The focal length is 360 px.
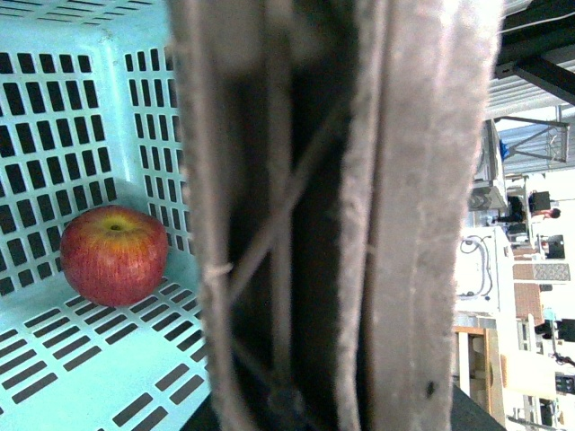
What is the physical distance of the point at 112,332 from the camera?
0.861 feet

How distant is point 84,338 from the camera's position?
10.16 inches

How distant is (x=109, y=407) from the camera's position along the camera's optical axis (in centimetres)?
21.2

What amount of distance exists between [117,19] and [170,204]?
135 mm

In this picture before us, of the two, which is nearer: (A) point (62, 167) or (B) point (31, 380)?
(B) point (31, 380)

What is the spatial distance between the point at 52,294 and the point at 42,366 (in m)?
0.07

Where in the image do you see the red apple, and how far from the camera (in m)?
(113, 254), 0.255 m

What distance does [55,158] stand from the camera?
0.872 ft

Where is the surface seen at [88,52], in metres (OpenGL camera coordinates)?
(-0.148, 0.125, -0.265)

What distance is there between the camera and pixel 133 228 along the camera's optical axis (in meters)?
0.27

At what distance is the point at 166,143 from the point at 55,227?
0.11 metres

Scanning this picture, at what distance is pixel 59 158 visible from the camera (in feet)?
0.88

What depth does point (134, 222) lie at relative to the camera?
27.4 centimetres

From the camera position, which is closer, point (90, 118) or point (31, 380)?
point (31, 380)

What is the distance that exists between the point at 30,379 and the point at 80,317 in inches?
2.19

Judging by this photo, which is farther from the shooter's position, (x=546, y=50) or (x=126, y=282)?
(x=546, y=50)

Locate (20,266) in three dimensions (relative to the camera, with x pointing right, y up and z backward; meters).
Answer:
(-0.202, -0.035, -0.268)

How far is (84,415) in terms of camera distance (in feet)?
0.68
